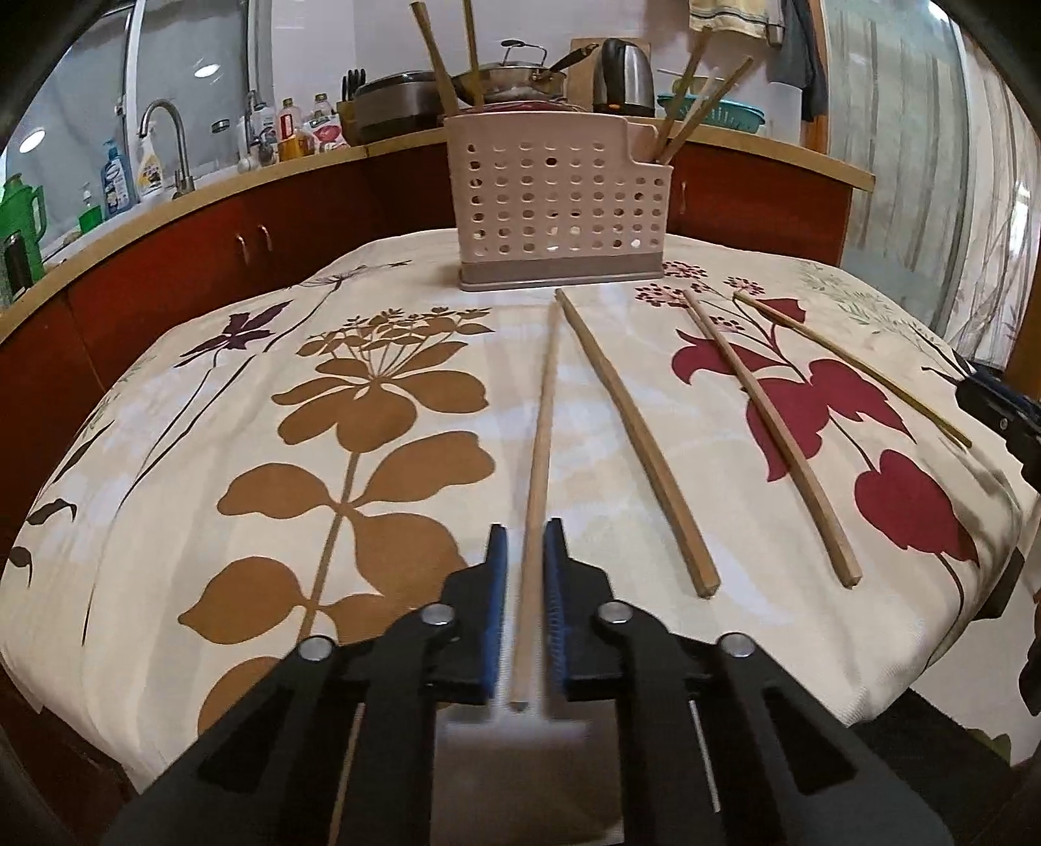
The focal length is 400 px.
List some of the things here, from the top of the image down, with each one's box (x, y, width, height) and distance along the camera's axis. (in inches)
- beige plastic basket: [445, 111, 227, 179]; 10.5 in
- wooden chopstick: [556, 289, 164, 309]; 4.5 in
- wooden chopstick: [684, 291, 179, 297]; 4.2 in
- wooden chopstick: [510, 303, 50, 407]; 3.8 in

